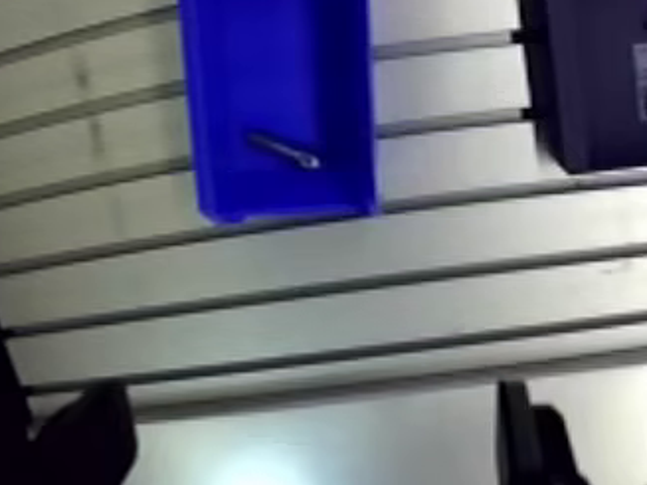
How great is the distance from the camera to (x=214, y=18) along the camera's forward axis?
445 mm

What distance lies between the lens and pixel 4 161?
0.512m

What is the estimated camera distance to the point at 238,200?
1.523 ft

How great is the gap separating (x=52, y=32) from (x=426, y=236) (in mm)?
290

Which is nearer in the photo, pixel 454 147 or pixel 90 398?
pixel 90 398

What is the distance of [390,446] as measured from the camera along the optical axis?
533mm

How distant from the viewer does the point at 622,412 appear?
1.659 ft

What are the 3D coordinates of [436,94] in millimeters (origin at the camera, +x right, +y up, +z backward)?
(69, 94, -467)

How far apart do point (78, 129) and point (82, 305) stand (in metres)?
0.128

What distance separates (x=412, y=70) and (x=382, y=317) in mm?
167

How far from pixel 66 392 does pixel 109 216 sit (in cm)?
15.2

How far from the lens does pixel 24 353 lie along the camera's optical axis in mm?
556

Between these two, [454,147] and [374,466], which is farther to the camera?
[374,466]

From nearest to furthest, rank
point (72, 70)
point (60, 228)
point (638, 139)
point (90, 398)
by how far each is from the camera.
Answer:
point (90, 398) < point (638, 139) < point (72, 70) < point (60, 228)

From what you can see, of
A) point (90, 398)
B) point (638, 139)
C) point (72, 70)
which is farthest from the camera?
point (72, 70)

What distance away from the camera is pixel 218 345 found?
534 mm

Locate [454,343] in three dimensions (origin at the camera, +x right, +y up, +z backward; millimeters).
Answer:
(90, -70, -518)

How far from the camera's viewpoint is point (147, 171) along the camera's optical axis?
0.510 meters

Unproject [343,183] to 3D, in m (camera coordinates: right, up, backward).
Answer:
(0.012, 0.037, -0.470)

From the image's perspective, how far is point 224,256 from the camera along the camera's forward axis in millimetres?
515

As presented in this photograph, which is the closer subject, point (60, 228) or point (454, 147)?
point (454, 147)

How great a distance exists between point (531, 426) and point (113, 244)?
0.436m

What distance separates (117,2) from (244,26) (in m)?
0.090
